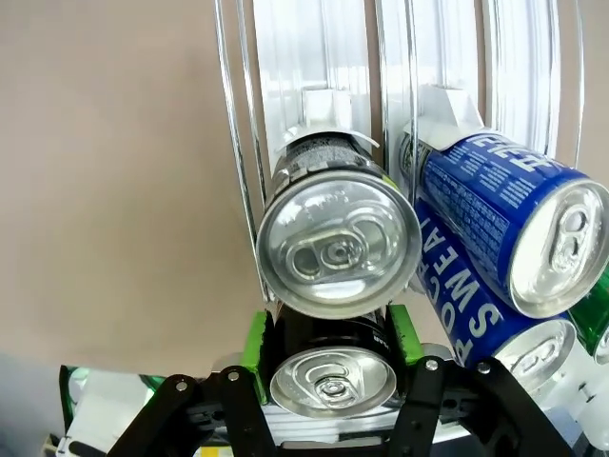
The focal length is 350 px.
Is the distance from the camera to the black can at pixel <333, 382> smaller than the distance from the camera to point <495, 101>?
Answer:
Yes
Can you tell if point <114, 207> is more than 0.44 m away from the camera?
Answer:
No
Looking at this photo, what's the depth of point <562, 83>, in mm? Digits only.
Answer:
190
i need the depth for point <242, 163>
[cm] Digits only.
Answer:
21.8
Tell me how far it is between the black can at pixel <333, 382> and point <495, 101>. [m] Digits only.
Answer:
0.200
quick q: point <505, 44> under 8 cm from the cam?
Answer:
No
